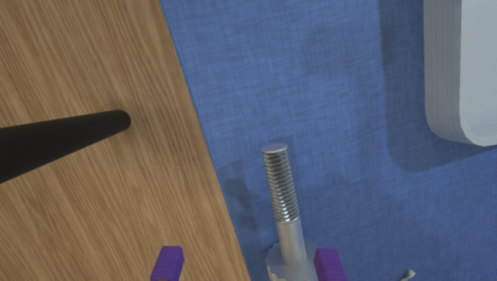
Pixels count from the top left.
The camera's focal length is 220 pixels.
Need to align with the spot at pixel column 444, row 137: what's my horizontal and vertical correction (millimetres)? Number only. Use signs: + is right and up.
[185, 3]
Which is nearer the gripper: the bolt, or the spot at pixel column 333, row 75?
bolt
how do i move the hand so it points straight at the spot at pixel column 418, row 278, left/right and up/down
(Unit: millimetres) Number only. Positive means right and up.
[193, -158]
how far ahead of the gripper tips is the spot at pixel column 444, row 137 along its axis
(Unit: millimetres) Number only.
118
